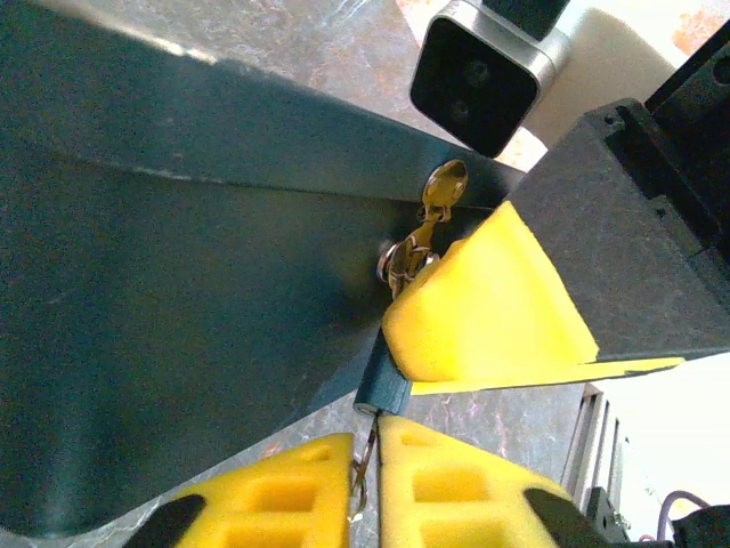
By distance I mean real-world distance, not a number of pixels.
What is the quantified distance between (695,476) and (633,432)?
0.292ft

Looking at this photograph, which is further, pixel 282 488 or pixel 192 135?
pixel 282 488

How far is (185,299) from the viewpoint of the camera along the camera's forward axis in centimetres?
6.6

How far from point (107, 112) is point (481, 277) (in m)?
0.07

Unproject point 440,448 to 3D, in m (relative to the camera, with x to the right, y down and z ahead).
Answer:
(0.014, 0.030, 0.077)

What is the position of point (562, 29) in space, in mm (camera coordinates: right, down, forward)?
(62, -75, 136)

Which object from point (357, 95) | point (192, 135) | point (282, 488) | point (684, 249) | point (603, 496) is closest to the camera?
point (192, 135)

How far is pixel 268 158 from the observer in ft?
0.20

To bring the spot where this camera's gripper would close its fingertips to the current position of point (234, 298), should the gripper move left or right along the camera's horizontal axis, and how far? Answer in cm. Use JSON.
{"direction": "left", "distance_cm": 2.2}

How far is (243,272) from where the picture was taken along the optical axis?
0.235 feet

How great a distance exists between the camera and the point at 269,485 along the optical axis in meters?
0.07

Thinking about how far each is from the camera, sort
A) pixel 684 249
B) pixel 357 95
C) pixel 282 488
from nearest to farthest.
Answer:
pixel 282 488 < pixel 684 249 < pixel 357 95

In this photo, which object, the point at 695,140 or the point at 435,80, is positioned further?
the point at 435,80

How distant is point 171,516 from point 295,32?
15.78 inches

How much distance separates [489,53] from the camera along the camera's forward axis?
14.3 cm

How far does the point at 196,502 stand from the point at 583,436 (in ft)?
1.94

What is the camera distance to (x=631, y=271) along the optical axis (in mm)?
92

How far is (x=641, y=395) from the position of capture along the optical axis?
639 millimetres

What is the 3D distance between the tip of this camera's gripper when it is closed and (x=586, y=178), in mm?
75

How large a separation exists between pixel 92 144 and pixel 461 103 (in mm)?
145

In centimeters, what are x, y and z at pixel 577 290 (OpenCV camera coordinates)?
(4.4, 0.3, 8.9)

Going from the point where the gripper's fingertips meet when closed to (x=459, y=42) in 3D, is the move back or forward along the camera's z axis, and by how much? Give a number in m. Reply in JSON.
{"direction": "forward", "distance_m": 0.054}

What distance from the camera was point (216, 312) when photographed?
0.07 metres

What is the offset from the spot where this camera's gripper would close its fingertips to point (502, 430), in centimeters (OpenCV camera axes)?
(11.8, 9.5, 28.0)

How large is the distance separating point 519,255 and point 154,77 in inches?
2.82

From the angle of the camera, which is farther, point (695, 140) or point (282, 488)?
point (695, 140)

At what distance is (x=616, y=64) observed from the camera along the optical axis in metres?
0.13
